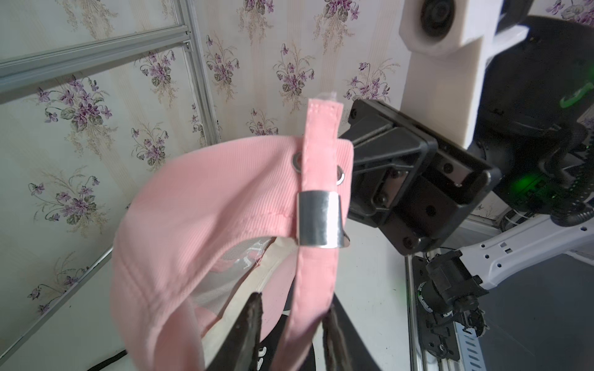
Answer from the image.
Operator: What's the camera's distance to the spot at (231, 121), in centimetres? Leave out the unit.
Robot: 77.2
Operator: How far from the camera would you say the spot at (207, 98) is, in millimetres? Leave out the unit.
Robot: 728
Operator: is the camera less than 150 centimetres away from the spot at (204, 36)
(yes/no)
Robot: Yes.
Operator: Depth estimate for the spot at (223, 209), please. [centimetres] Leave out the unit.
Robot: 9.7
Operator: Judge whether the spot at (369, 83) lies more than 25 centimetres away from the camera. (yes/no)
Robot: Yes.
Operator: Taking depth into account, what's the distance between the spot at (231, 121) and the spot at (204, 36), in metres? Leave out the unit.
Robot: 0.249
